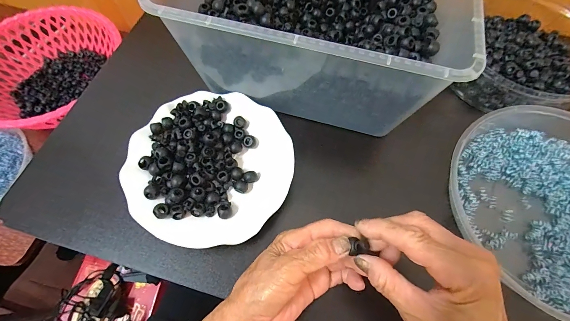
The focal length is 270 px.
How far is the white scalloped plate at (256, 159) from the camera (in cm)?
30.9
